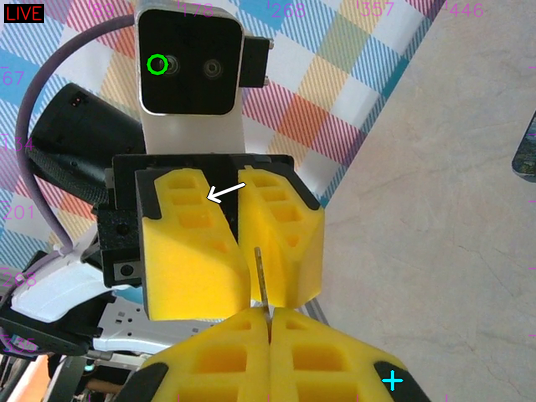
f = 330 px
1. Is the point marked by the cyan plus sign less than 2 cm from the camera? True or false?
False
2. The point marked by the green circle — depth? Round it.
14 cm
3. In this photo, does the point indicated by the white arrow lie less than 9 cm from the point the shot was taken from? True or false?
False
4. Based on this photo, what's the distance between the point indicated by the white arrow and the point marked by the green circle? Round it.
6 cm
